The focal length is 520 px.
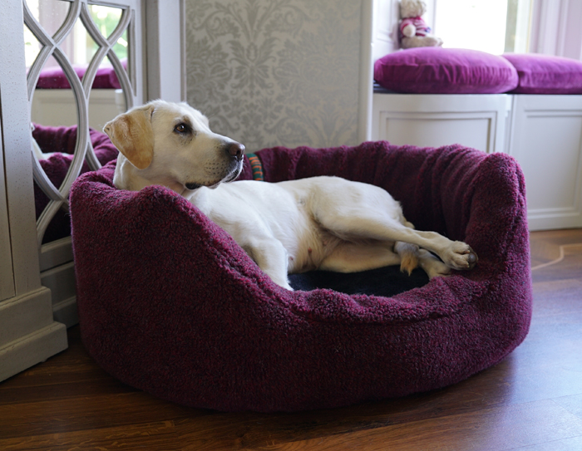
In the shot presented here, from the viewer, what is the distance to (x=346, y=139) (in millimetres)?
2916

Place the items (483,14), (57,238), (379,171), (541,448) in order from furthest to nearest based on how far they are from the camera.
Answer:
1. (483,14)
2. (379,171)
3. (57,238)
4. (541,448)

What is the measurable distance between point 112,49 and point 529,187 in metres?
2.75

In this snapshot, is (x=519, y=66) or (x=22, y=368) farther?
(x=519, y=66)

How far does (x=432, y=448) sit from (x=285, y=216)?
3.54 ft

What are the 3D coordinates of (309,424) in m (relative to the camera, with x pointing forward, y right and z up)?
(1.43, 0.05, -0.55)

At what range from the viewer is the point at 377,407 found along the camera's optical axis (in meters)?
1.51

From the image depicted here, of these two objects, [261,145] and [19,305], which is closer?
[19,305]

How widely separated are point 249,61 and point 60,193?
4.13ft

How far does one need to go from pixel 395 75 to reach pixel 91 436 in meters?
2.42

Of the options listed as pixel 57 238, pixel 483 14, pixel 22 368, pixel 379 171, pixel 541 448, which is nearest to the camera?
pixel 541 448

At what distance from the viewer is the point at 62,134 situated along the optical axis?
81.7 inches

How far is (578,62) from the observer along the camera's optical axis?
3.47 metres

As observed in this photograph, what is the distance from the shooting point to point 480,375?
5.57 ft

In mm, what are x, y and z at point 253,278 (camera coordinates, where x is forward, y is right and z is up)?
(1428, -104, -146)

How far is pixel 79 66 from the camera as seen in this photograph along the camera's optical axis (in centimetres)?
204

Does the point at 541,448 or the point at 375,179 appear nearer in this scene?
the point at 541,448

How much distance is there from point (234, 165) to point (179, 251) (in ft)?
1.24

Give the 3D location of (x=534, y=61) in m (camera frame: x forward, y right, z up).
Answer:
(3.36, 1.57, 1.06)

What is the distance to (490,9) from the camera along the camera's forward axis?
435 centimetres

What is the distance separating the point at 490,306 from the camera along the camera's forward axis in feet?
5.41

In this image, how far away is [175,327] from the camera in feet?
4.75

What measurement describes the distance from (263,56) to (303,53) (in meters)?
0.22
